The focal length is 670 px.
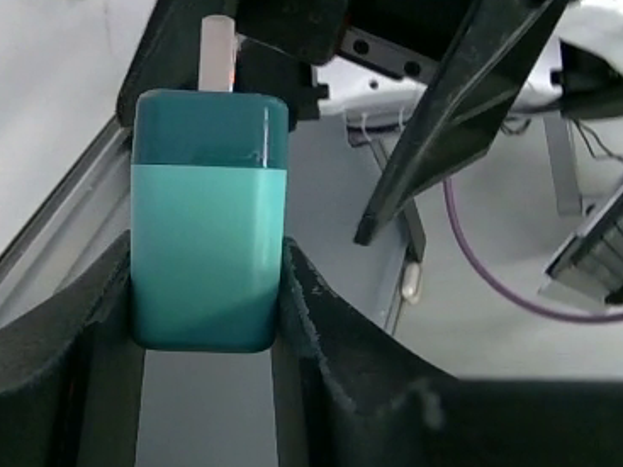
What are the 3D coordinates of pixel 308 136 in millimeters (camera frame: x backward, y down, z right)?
(-853, -125, -5)

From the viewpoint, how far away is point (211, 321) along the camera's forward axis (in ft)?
0.391

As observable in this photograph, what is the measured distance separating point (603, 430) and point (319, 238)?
2.706 ft

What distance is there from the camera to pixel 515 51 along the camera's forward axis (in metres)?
0.200

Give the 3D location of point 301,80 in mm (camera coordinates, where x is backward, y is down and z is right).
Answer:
(-536, -125, -9)

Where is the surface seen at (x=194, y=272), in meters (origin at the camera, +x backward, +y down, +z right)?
(-0.115, 0.007, -0.020)

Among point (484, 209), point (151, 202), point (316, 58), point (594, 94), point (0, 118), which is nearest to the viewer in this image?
point (151, 202)

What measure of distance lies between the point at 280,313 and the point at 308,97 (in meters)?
0.432

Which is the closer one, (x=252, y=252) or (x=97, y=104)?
(x=252, y=252)

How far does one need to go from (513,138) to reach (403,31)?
0.805 meters

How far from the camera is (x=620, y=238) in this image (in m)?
0.758

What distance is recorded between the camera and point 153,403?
1.917ft

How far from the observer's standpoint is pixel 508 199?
1033 millimetres

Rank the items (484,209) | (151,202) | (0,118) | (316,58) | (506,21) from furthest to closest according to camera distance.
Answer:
(484,209), (0,118), (316,58), (506,21), (151,202)

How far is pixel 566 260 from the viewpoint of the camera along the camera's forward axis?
71.3 centimetres

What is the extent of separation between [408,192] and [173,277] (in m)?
0.087

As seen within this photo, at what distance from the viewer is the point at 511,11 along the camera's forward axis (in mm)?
176

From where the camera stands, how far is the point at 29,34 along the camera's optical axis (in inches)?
18.88

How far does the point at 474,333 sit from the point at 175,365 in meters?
0.669

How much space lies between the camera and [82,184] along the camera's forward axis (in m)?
0.521

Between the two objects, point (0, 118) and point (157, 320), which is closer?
point (157, 320)

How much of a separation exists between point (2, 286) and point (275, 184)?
1.318 ft

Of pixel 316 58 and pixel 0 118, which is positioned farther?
pixel 0 118
